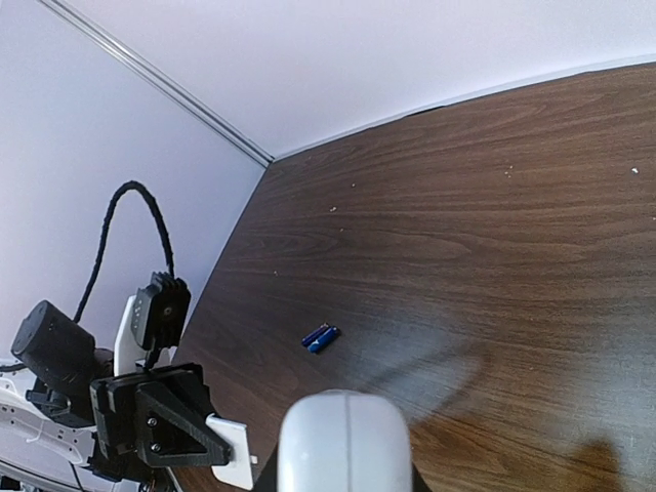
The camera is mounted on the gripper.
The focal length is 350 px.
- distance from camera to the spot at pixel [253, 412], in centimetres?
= 42.3
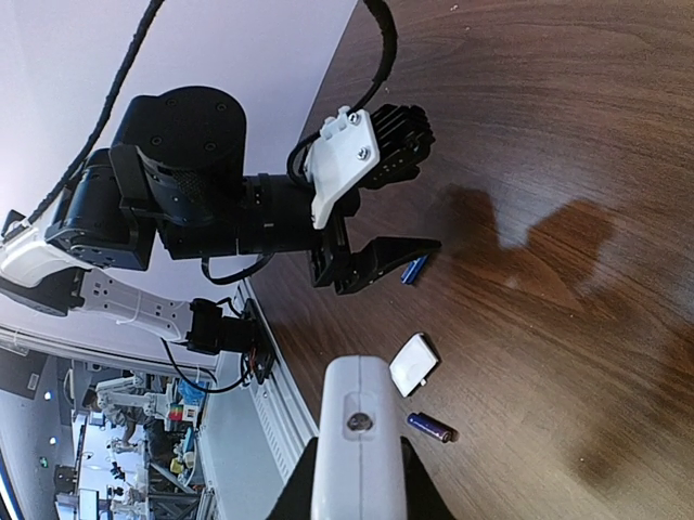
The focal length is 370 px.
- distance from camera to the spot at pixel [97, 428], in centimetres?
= 318.9
